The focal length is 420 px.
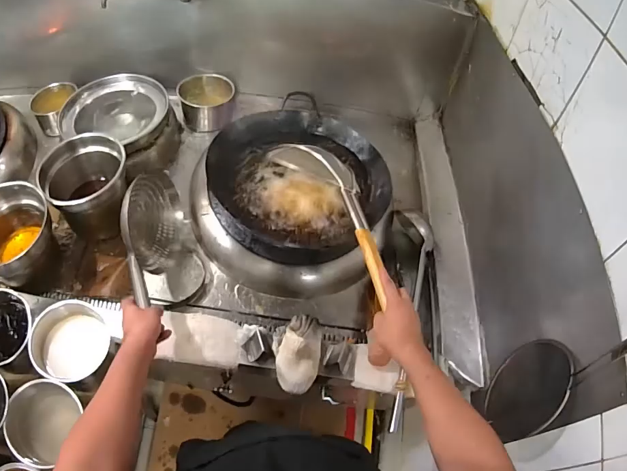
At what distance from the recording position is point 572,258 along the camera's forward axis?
0.647m

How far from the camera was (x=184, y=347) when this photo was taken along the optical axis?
801mm

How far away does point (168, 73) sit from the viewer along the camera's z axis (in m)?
1.202

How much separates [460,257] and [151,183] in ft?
2.515

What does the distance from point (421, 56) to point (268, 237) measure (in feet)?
2.411

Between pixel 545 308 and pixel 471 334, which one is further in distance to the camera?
pixel 471 334

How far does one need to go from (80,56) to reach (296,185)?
35.67 inches

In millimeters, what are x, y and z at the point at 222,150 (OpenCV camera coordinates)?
(-203, -197, 929)

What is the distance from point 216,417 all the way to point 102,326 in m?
0.805

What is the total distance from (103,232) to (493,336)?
96.7cm

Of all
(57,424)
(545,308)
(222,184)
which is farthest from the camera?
(222,184)

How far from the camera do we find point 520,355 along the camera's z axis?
0.673m

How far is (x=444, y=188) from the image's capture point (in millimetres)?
1143

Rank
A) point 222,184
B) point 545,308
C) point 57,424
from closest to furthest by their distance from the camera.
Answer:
point 57,424 → point 545,308 → point 222,184

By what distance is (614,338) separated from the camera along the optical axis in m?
0.497

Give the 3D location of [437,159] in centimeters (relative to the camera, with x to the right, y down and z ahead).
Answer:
(37.4, -22.5, 119.5)

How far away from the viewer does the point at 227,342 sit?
81.5 cm

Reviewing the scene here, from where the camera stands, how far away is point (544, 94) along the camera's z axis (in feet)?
2.415

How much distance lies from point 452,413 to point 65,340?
0.712m

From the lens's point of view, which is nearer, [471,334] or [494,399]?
[494,399]

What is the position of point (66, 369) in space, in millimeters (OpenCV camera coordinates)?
(-475, 260, 681)

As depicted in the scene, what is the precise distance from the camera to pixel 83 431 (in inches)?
16.04
